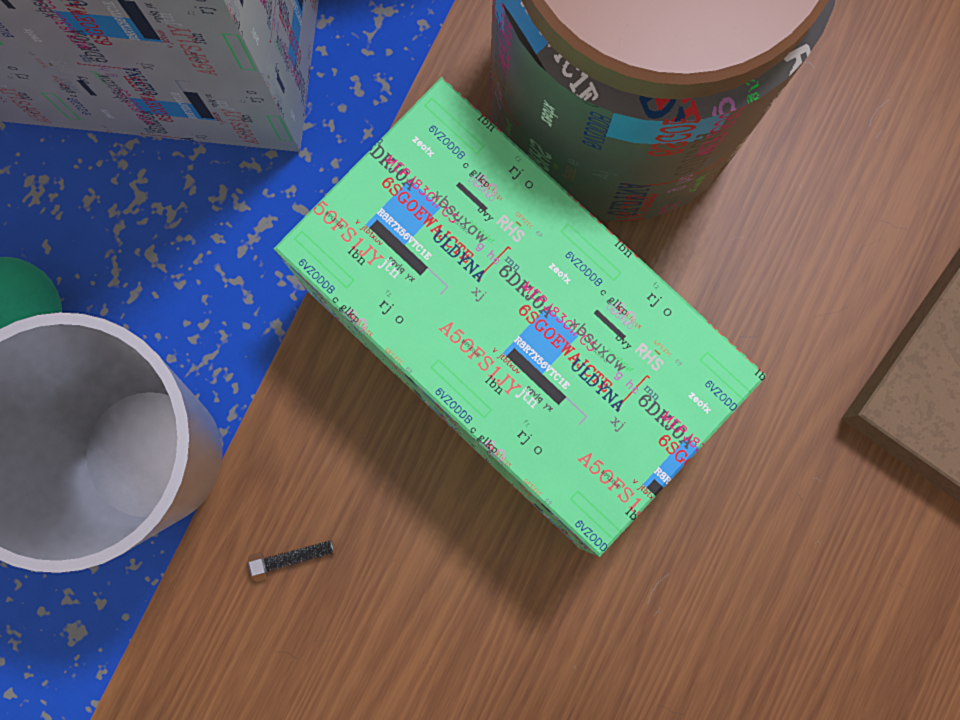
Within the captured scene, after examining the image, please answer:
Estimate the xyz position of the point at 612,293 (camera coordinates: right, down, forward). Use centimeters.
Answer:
(3.7, -1.8, 35.9)

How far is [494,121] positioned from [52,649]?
226mm

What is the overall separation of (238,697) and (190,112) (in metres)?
0.19

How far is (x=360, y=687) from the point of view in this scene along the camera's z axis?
1.376 feet

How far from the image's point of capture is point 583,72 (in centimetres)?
31.5

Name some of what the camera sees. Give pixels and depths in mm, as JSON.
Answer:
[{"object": "cup", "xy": [94, 443], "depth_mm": 424}, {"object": "bolt", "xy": [286, 559], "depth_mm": 418}]

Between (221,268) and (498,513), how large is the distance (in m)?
0.12

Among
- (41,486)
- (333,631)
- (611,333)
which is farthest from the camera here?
(333,631)

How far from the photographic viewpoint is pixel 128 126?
0.43 m

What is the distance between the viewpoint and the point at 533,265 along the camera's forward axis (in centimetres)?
36.0

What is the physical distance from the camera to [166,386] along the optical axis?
13.17 inches

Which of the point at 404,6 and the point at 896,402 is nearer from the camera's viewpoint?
the point at 896,402

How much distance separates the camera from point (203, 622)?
42.2 cm

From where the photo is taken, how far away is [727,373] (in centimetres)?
35.7

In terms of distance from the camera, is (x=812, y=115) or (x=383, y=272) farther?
(x=812, y=115)

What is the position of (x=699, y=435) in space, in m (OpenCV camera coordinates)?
(0.060, 0.021, 0.355)

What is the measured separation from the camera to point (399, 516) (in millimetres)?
426

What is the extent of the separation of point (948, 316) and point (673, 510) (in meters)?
0.11
